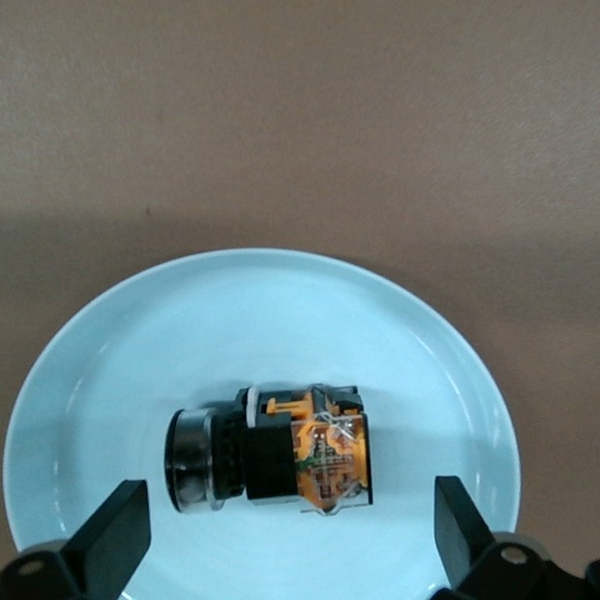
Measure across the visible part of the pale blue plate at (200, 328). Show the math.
Real span ~ 17.7 cm
Opposite edges: (10, 425), (510, 425)
Span in the image = 510 - 10 = 500 px
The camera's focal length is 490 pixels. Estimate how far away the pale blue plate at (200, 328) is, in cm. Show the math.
Distance = focal length * real span / span in the image = 490 * 17.7 / 500 = 17.3 cm
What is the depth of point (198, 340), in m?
0.179
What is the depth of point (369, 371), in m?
0.182
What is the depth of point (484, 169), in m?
0.172
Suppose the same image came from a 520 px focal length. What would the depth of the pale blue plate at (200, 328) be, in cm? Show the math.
Distance = focal length * real span / span in the image = 520 * 17.7 / 500 = 18.4 cm
